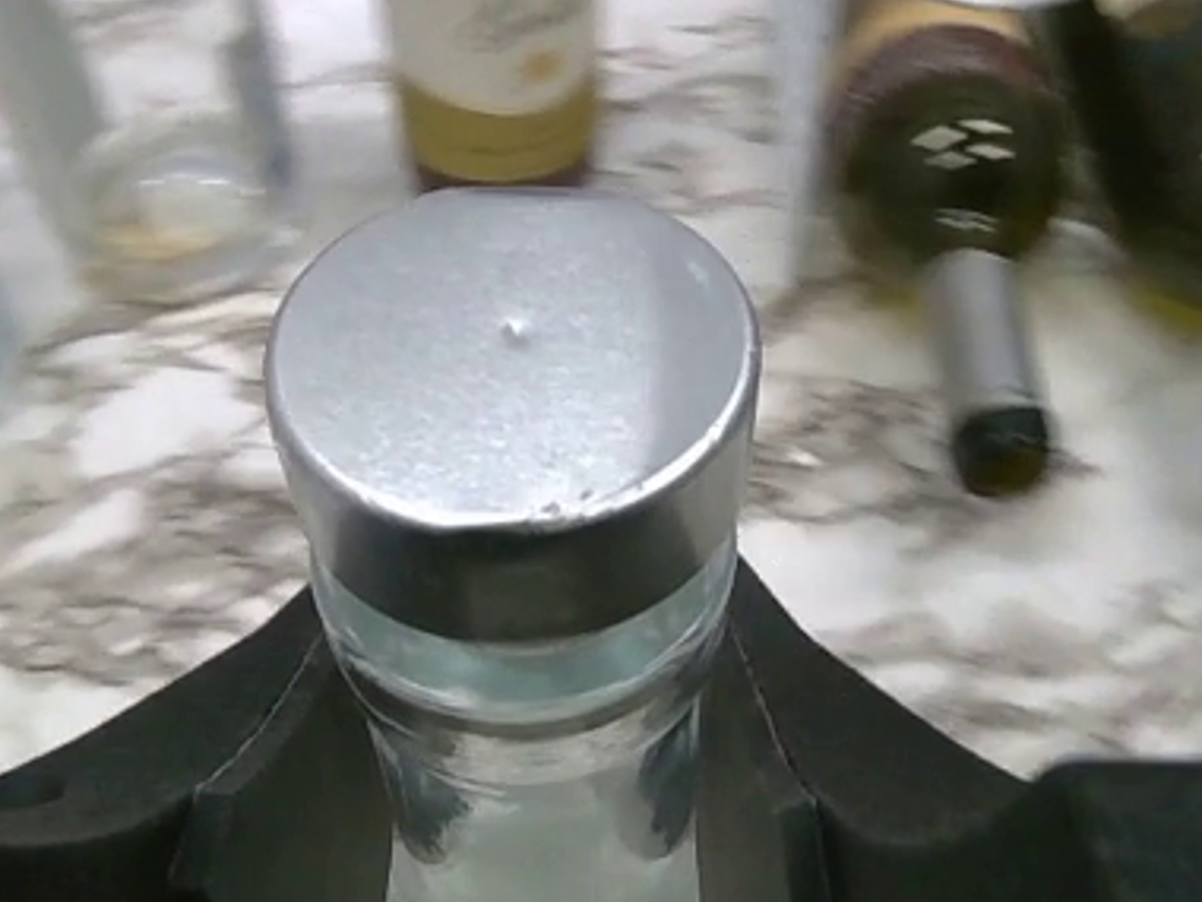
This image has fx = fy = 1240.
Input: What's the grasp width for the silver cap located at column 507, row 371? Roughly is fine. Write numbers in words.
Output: thirty-two millimetres
